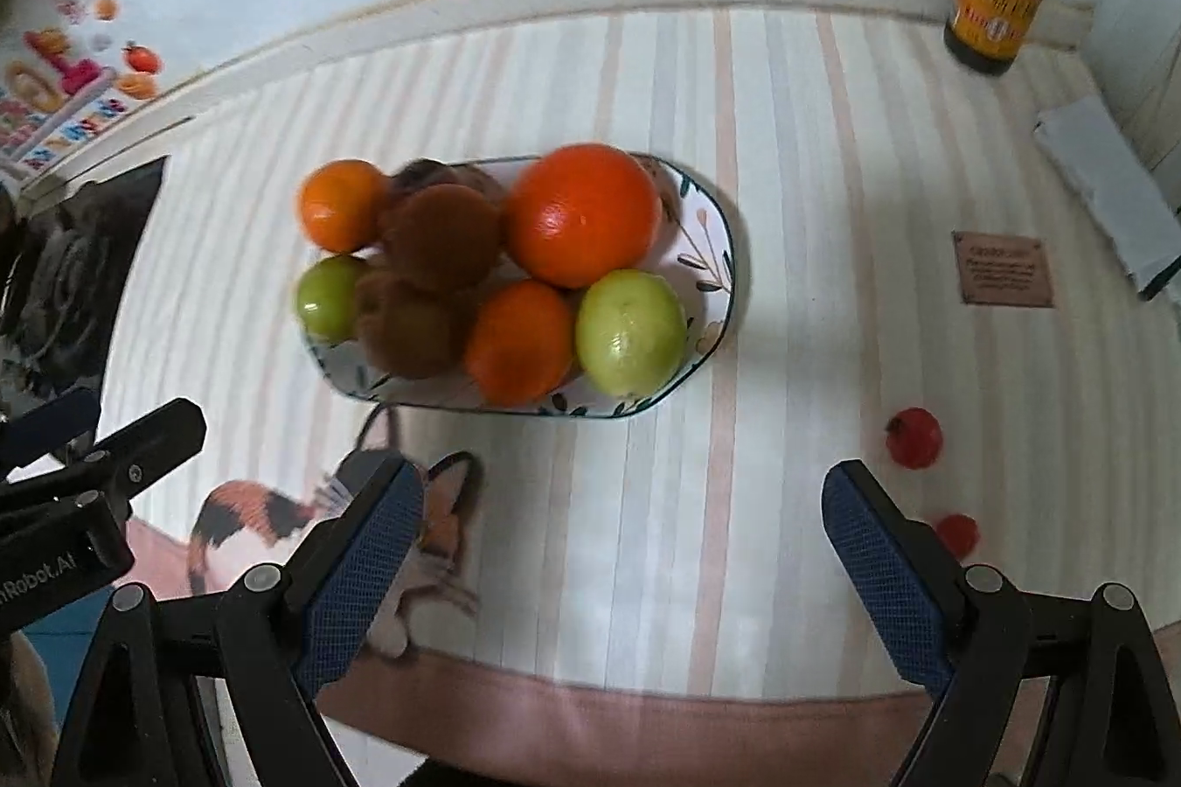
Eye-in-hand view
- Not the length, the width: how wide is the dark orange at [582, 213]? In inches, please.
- Roughly 3.1 inches.
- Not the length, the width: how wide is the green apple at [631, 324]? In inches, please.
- Roughly 2.0 inches.
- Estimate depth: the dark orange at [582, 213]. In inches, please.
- Roughly 9.9 inches.
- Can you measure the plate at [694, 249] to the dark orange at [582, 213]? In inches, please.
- Roughly 3.1 inches.
